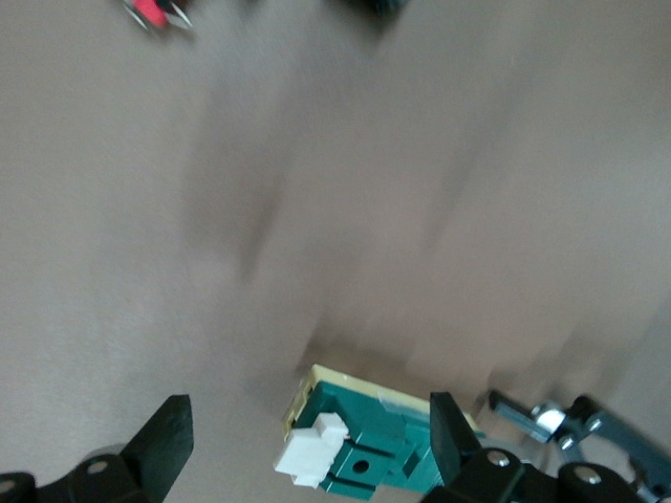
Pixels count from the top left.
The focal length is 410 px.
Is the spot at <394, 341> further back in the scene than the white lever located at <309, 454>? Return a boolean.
true
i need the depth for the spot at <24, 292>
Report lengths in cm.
18.9
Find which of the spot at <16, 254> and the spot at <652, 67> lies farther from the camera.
spot at <652, 67>
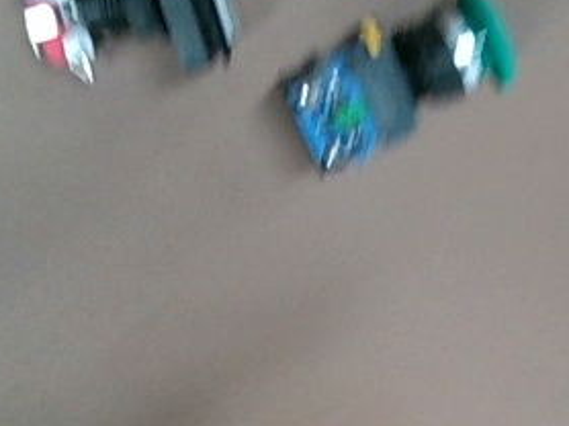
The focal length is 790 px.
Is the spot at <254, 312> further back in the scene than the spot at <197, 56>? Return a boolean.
true
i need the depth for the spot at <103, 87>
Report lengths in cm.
28.4
